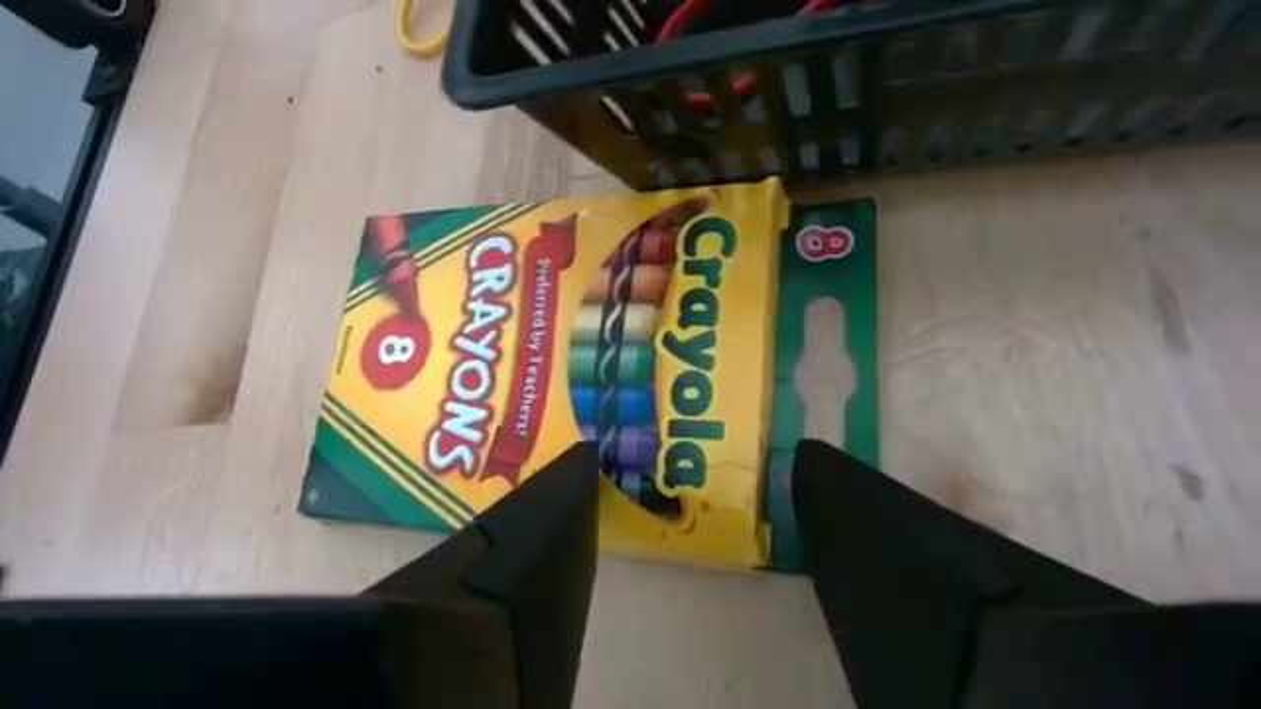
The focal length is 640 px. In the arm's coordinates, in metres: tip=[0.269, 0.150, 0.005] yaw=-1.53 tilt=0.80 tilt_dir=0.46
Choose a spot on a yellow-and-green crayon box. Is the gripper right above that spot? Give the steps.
Yellow-and-green crayon box: pixel (590, 375)
Where the gripper would land: (694, 464)
Gap right in the image ≈ -0.018 m
Gap up in the image ≈ 0.017 m
Image right, in the arm's axes = (cos(yaw), sin(yaw)) = (cos(-1.53), sin(-1.53)) = (0.041, -0.999)
Image up, in the arm's axes = (-sin(yaw), cos(yaw)) = (0.999, 0.041)
Move = gap right × image right + gap up × image up = -0.018 × (0.041, -0.999) + 0.017 × (0.999, 0.041) = (0.016, 0.019) m
Target = tip + move = (0.269, 0.150) + (0.016, 0.019) = (0.285, 0.169) m
Length of the move = √(0.016² + 0.019²) = 0.025 m
Lined up (within 0.02 m)? 0.025 ≥ 0.02, so no
